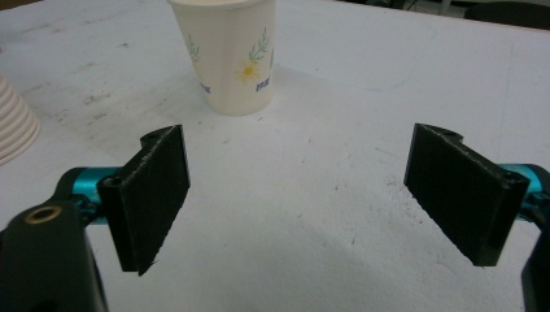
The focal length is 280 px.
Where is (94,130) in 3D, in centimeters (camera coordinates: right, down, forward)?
(-13.3, -1.8, 20.7)

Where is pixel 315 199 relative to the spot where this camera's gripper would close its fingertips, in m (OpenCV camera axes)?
(0.014, 0.017, 0.041)

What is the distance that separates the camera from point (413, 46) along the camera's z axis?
0.936 ft

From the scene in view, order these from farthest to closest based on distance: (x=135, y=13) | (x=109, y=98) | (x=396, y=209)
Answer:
(x=135, y=13)
(x=109, y=98)
(x=396, y=209)

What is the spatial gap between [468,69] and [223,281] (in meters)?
0.27

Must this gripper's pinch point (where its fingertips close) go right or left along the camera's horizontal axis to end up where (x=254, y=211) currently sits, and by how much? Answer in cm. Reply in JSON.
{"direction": "left", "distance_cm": 1.9}

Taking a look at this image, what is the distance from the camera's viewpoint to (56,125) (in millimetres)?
213

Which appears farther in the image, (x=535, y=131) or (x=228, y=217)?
(x=535, y=131)

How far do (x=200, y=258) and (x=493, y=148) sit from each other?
185mm

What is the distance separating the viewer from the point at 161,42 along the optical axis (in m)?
0.32

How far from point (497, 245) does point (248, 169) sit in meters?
0.12

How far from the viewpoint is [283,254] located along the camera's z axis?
0.13 metres

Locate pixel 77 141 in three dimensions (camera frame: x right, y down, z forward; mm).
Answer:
(-140, -10, 198)

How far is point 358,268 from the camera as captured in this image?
12.6 centimetres

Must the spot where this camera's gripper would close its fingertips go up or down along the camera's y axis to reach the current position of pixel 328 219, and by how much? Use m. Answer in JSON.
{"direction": "down", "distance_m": 0.026}

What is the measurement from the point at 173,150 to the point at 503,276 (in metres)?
0.15

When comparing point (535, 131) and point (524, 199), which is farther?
point (535, 131)

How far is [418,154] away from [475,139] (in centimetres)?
11.3

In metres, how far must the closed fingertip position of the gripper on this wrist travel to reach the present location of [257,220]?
0.05

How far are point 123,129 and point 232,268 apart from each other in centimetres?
13.9

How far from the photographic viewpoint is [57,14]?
412 mm

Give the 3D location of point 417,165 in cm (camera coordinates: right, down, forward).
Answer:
(5.2, 0.4, 10.3)

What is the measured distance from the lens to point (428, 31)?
1.019 ft

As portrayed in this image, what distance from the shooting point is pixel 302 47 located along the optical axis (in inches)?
11.57

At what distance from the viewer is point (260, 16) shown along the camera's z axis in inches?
6.40

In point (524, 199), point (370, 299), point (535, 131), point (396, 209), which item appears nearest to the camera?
point (524, 199)

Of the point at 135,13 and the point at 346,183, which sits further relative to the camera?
the point at 135,13
